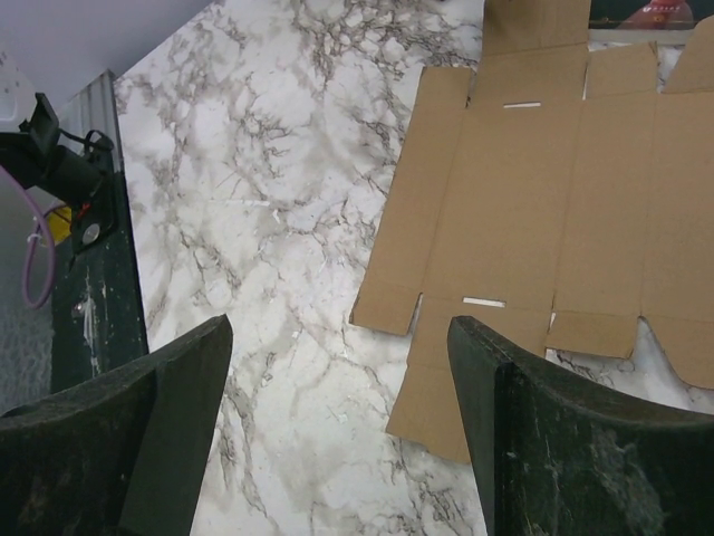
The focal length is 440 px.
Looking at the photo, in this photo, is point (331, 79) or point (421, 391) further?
point (331, 79)

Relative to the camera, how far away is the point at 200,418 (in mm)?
117

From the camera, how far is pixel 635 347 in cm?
25.9

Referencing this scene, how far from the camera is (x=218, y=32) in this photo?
0.645 metres

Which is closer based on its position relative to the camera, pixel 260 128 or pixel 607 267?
pixel 607 267

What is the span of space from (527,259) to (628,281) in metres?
0.064

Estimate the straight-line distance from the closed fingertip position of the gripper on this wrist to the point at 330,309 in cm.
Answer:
21.2

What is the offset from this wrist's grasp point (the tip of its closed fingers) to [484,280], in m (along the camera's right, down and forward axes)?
(0.097, -0.011, 0.166)

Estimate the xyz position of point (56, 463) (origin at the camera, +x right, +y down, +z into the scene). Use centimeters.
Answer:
(-4.3, 2.8, 6.2)

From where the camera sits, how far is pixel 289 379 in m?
0.350

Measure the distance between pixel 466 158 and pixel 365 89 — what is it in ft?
0.505

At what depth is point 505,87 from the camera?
37.9 centimetres

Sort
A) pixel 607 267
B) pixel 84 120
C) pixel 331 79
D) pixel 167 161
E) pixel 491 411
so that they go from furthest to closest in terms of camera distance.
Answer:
pixel 84 120, pixel 167 161, pixel 331 79, pixel 607 267, pixel 491 411

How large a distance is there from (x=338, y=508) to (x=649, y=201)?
29.2 cm

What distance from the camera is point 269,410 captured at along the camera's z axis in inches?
13.60

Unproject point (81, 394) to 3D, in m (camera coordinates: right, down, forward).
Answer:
(-0.052, 0.023, 0.081)

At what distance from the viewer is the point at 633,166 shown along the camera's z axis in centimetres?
30.4

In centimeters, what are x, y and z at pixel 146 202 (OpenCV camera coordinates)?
(-26.2, -8.3, 53.9)

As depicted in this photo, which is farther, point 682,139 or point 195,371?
point 682,139

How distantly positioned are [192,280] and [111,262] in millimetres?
144

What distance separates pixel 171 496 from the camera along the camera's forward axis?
10.0 centimetres

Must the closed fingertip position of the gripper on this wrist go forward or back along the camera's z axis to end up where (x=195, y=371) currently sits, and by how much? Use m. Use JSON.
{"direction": "back", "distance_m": 0.035}

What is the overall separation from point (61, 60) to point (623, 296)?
878 millimetres

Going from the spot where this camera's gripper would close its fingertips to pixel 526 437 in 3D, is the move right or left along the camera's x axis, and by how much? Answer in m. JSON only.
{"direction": "right", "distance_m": 0.040}

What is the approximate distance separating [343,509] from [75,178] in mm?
515

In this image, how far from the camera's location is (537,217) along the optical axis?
0.318 metres

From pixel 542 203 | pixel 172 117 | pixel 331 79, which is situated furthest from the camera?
pixel 172 117
